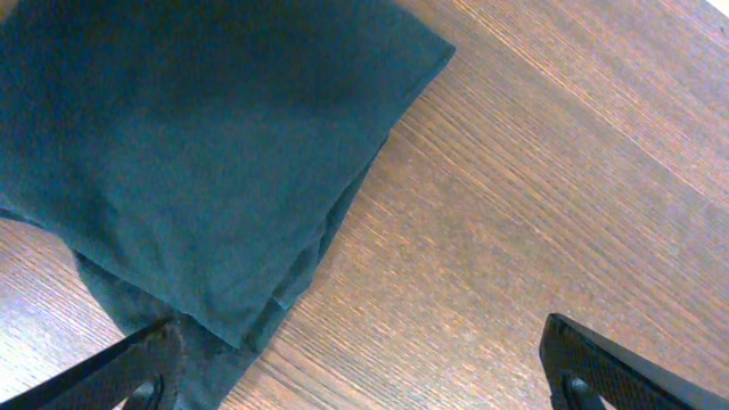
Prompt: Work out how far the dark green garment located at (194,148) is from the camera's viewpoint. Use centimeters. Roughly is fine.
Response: About 21 centimeters

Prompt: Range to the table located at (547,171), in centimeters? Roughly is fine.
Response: About 26 centimeters

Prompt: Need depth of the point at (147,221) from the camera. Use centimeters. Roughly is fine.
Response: About 20 centimeters

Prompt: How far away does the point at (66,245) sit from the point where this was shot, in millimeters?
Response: About 205 millimeters

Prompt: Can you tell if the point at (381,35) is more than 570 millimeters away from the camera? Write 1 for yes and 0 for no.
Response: 0

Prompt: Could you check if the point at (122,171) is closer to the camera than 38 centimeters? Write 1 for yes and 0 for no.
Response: 1

